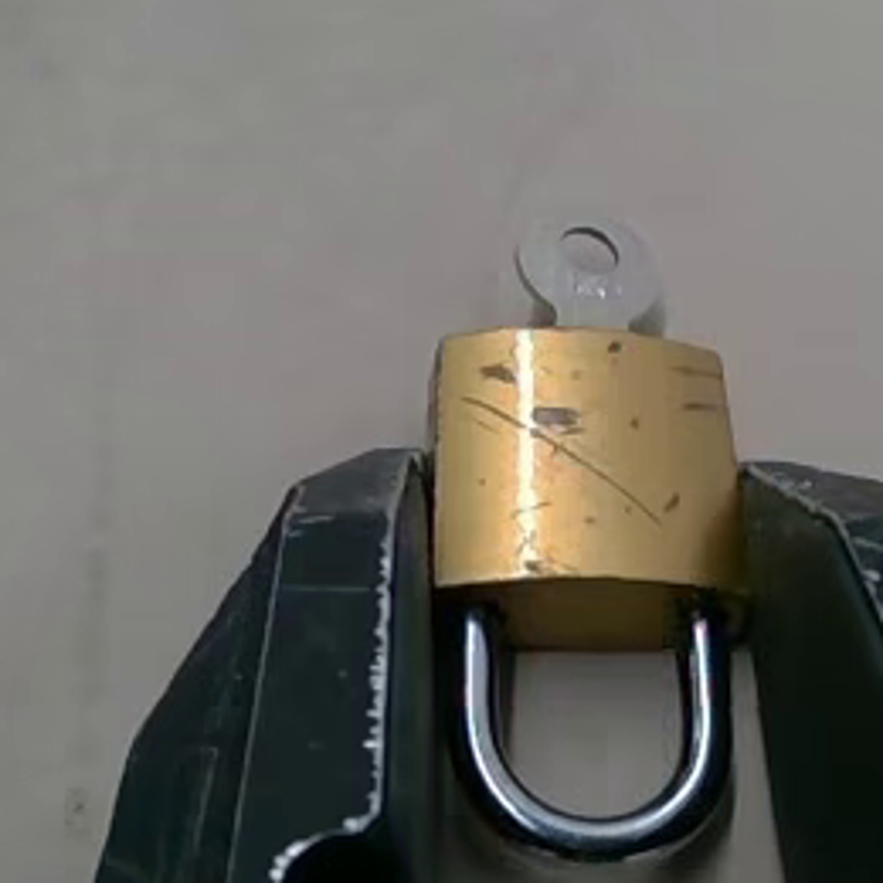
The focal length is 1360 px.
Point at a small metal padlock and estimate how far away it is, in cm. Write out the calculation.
Position in the image: (585, 470)
Endpoints: (435, 543), (740, 536)
Size in the image = √((740 - 435)² + (543 - 536)²) = 305 px
True size ≈ 2.2 cm
Depth = focal length · true size / size in the image = 1360 · 2.2 / 305 = 9.8 cm
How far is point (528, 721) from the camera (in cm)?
9.7
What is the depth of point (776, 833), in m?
0.09
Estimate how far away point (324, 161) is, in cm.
13.3
